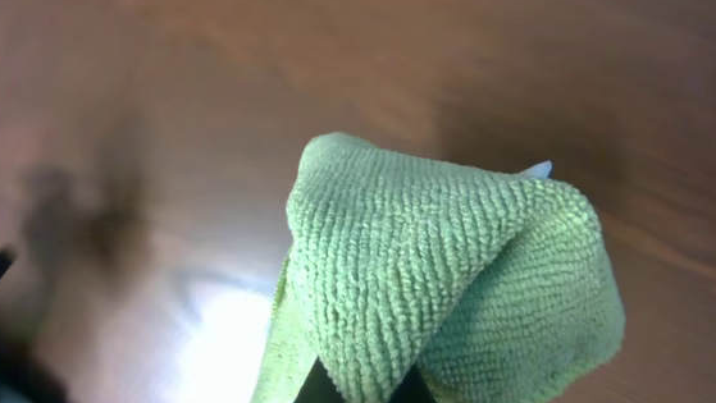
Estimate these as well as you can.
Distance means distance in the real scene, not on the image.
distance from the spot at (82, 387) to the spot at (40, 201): 0.196 m
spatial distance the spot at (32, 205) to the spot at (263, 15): 0.314 m
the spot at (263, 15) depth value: 0.417 m
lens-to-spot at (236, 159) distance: 0.404 m
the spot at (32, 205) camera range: 0.434 m
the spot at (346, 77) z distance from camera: 0.396 m
